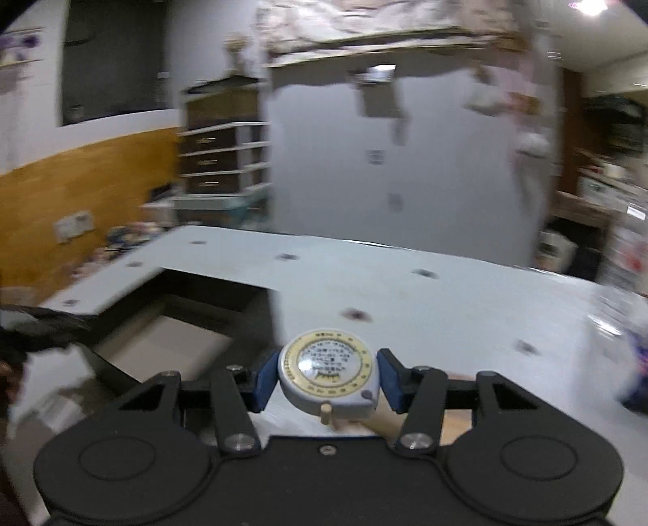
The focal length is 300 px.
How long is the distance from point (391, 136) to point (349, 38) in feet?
1.362

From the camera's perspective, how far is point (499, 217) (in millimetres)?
967

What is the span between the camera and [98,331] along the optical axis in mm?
290

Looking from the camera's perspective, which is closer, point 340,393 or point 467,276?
point 340,393

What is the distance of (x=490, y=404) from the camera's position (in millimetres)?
68

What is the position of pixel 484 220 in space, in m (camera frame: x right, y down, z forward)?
(0.569, -0.225, 0.995)

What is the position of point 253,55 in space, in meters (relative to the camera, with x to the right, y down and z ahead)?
(-0.331, -0.974, 0.996)

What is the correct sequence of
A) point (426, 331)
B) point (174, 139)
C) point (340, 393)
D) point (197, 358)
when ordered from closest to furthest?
1. point (340, 393)
2. point (197, 358)
3. point (426, 331)
4. point (174, 139)

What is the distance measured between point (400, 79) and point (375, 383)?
3.614ft

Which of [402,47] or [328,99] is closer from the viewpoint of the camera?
[402,47]

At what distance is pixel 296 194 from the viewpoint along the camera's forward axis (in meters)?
1.249

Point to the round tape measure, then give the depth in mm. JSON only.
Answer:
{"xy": [329, 376], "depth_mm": 119}

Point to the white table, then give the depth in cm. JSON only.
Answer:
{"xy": [445, 299], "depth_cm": 42.7}

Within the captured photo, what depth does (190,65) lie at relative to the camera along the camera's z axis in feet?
3.572

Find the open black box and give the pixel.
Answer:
(239, 309)

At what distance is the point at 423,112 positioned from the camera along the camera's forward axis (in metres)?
0.910

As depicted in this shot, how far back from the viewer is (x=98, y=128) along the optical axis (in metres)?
0.861

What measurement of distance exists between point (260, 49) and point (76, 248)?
1.123m

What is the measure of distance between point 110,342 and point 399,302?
40.3cm

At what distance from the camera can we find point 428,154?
0.976 metres
